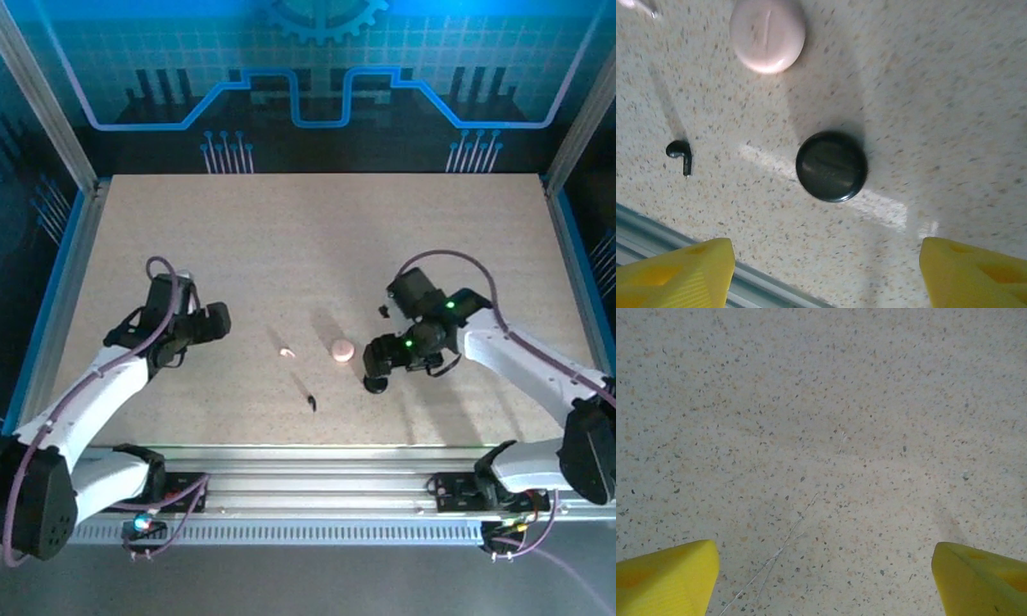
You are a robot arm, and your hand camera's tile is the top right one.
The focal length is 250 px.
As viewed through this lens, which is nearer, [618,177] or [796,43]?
[796,43]

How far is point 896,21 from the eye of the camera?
5.80 inches

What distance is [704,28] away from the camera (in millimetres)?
182

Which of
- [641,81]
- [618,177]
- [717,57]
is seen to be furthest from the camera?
[618,177]

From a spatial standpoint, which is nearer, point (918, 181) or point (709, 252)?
point (709, 252)

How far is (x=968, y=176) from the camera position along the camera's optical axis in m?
0.158

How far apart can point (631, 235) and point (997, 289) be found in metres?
0.330

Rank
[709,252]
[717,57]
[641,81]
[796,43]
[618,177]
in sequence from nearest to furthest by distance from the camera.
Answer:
[709,252] → [796,43] → [717,57] → [641,81] → [618,177]

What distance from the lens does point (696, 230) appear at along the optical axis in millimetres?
236

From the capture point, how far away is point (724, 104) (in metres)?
0.193

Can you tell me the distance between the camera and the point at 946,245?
0.080 metres

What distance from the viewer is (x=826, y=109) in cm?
17.2

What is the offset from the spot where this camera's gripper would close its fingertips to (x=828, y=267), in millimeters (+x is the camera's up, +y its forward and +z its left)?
(-56, 112, -4)

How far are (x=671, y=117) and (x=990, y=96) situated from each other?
0.768 ft

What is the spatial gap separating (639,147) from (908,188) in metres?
0.235

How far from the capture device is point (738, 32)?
0.154m

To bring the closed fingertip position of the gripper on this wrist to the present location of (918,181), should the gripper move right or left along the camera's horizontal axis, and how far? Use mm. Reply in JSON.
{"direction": "right", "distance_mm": 63}

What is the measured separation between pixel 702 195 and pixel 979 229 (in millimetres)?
219

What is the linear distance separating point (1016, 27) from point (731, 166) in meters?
0.208

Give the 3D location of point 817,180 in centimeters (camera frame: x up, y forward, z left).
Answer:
(-1.6, 16.9, 0.3)

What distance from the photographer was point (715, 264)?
3.13 inches

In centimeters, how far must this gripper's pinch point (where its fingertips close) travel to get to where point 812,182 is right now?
7.9

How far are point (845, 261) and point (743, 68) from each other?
0.166 meters

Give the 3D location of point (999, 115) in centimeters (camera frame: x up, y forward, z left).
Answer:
(2.4, 14.5, -10.3)

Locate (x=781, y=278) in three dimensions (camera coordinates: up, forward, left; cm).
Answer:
(-10.8, 22.2, 3.6)

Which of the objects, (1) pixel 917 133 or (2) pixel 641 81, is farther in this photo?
(2) pixel 641 81

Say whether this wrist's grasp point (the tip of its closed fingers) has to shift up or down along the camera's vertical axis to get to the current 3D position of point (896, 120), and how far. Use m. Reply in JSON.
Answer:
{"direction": "up", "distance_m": 0.058}
